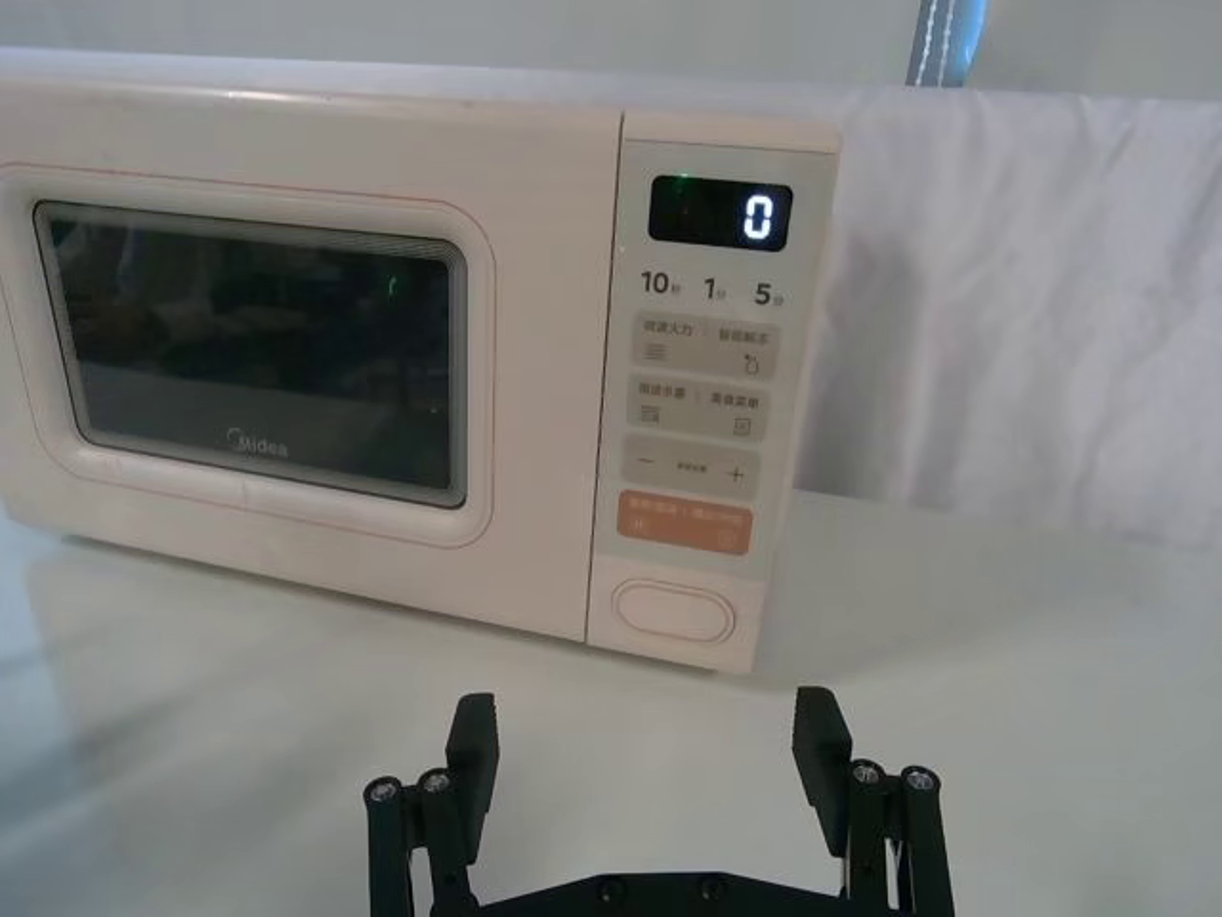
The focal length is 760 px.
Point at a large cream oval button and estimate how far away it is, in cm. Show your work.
Position in the image: (669, 610)
Endpoints: (612, 600), (735, 622)
Apparent size = √((735 − 612)² + (622 − 600)²) = 125 px
Actual size ≈ 5.7 cm
Depth = focal length × actual size / apparent size = 760 × 5.7 / 125 = 34.7 cm
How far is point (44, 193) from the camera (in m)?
0.340
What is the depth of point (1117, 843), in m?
0.298
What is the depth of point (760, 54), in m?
0.648
